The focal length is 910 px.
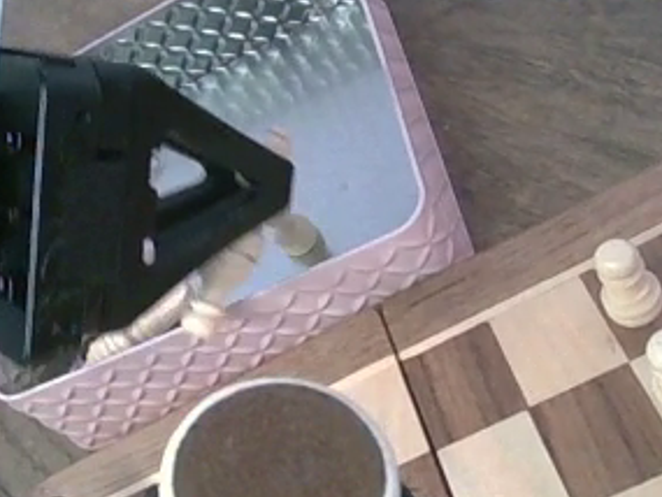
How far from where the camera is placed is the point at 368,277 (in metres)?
0.288

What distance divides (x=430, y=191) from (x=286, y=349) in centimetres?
7.2

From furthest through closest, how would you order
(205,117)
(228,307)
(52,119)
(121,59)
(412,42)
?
1. (121,59)
2. (412,42)
3. (228,307)
4. (205,117)
5. (52,119)

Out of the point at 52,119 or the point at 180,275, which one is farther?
the point at 180,275

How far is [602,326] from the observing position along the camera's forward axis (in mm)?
259

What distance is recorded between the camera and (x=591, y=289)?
0.874 feet

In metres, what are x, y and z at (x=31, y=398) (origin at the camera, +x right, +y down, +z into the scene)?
(-0.104, 0.052, 0.309)

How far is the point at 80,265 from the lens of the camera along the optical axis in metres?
0.195

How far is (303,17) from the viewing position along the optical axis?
41.4 centimetres

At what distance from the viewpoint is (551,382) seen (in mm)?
257

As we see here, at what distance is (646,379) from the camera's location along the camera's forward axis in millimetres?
247

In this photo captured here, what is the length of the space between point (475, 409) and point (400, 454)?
0.025 m

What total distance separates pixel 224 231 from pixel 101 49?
0.194 metres

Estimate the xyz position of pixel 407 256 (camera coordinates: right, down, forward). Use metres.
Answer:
(0.023, 0.002, 0.284)

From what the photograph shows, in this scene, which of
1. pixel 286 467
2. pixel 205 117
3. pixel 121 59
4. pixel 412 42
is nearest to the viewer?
pixel 286 467

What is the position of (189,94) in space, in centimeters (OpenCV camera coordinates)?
(-6.8, -7.5, 43.1)

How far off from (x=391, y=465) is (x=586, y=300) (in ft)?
0.684

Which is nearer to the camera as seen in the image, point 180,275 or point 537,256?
point 180,275

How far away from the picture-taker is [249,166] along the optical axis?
0.255 metres

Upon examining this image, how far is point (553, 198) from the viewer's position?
1.042 feet

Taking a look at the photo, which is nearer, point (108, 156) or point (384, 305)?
point (108, 156)

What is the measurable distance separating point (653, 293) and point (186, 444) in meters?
0.205

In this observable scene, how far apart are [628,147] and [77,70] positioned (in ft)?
0.658
